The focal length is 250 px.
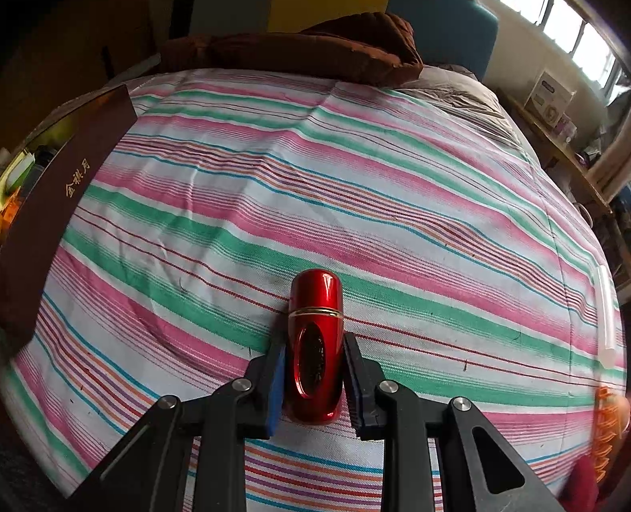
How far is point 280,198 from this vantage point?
180 millimetres

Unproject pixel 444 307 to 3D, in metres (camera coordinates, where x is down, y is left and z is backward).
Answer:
(0.033, -0.086, -0.146)

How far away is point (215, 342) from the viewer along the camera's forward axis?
12.3cm

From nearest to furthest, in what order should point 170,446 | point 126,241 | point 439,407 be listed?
point 170,446, point 439,407, point 126,241

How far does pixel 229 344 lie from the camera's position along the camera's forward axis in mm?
123

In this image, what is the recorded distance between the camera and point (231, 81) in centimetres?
30.3

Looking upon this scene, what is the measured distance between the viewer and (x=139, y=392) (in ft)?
0.324

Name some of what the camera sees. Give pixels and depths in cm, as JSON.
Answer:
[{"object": "red tube", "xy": [315, 343], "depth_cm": 10.5}]

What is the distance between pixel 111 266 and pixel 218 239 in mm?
88

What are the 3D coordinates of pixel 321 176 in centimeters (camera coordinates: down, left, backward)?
(-6.6, -0.5, -19.5)

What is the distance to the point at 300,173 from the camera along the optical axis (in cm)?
19.5

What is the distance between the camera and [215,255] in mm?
151

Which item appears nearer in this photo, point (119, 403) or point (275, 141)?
point (119, 403)

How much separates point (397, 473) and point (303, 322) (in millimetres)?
77

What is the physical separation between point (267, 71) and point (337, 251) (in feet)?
1.141

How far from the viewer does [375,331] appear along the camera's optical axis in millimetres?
135

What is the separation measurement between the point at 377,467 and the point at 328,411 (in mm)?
56
